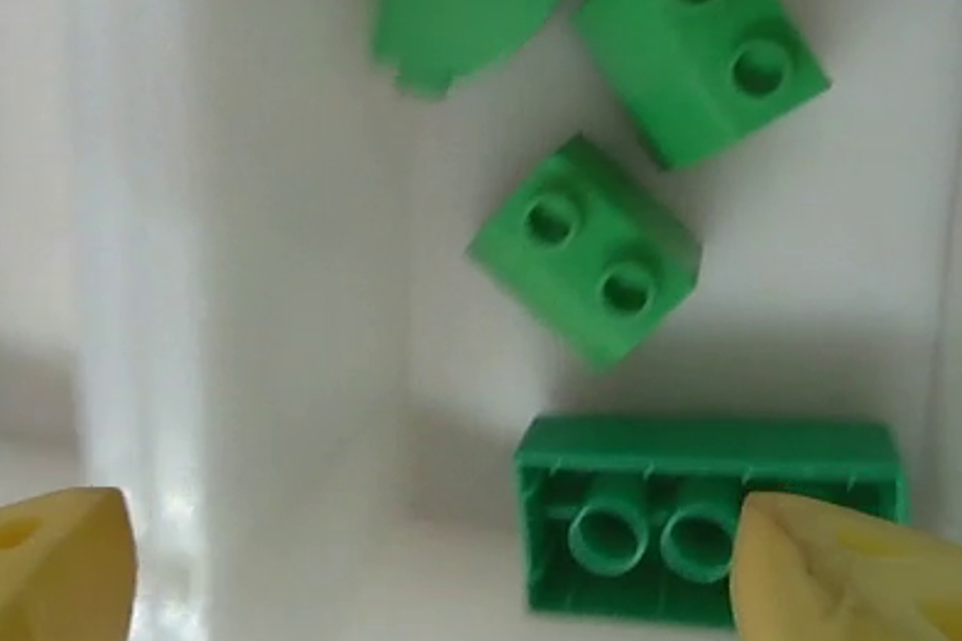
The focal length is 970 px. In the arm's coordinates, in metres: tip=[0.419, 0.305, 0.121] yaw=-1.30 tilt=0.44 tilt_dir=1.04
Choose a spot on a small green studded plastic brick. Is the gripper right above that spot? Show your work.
Small green studded plastic brick: pixel (581, 243)
Where the gripper would land: (565, 335)
Offset right in the picture ≈ 0.003 m
Offset up in the picture ≈ 0.017 m
Picture right, in the arm's axes = (cos(yaw), sin(yaw)) = (cos(-1.30), sin(-1.30)) = (0.267, -0.964)
Picture up, in the arm's axes = (-sin(yaw), cos(yaw)) = (0.964, 0.267)
Move = offset right * picture right + offset up * picture up = 0.003 * (0.267, -0.964) + 0.017 * (0.964, 0.267) = (0.017, 0.002) m
New position = tip + move = (0.419, 0.305) + (0.017, 0.002) = (0.436, 0.307) m
Distance to move = sqrt(0.017^2 + 0.002^2) = 0.017 m
Lined up (within 0.02 m)? 0.017 < 0.02, so yes
